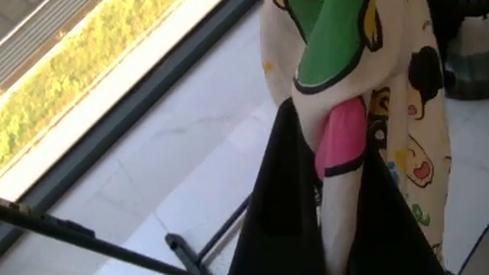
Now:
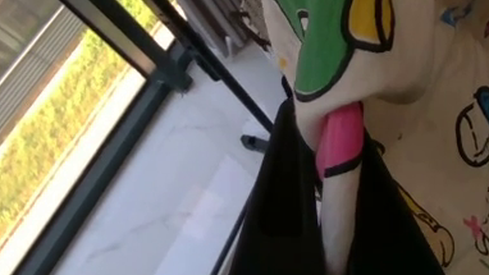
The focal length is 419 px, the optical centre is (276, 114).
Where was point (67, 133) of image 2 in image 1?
[141, 23]
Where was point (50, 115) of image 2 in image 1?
[129, 3]
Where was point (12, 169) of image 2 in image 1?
[87, 45]
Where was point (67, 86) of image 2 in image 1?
out of view
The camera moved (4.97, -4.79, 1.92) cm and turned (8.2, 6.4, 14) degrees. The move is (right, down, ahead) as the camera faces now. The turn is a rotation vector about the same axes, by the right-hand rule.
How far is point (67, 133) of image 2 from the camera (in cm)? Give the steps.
Same point in image 1: (141, 23)
Lens distortion: small
Without the rotation = (141, 23) rotated by (-8.2, -6.4, -14) degrees = (79, 123)
Disparity in x = 79 - 67 = 12 px
Pixels from centre = 79 - 276 = -197 px
Depth = (focal length * move right - pixels from centre * move ahead) / disparity = (419 * 4.97 - (-197) * 1.92) / 12 = (2082.43 - (-378.24)) / 12 = 2460.67 / 12 = 205.1 cm
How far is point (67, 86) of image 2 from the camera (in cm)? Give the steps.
Same point in image 1: out of view, so can't triangulate
Estimated depth ~ 201.1 cm
